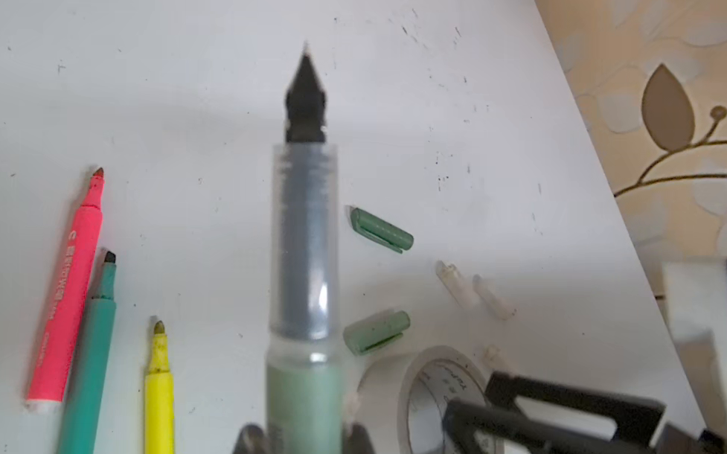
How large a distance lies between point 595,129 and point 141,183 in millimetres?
694

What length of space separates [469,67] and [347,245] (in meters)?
0.302

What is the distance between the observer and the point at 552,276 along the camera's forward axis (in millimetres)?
547

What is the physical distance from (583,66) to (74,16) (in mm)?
725

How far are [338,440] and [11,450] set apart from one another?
0.726ft

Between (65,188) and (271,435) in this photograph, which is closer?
(271,435)

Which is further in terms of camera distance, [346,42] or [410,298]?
[346,42]

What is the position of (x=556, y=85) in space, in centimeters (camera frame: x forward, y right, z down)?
(70.3, 25.9, -18.4)

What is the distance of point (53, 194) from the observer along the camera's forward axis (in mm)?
259

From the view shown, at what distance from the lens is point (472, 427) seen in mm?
239

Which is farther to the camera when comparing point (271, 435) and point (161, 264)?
point (161, 264)

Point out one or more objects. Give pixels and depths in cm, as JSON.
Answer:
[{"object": "grey-green pen", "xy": [306, 304], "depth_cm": 7.2}]

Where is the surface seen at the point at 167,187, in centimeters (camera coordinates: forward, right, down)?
(30.4, -12.6, -2.4)

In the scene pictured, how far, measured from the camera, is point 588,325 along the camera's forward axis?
560mm

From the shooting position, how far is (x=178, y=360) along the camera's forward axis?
0.921ft

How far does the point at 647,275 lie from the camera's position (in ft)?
2.439

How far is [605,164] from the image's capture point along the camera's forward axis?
2.541 feet

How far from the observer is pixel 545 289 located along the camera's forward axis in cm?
53.3
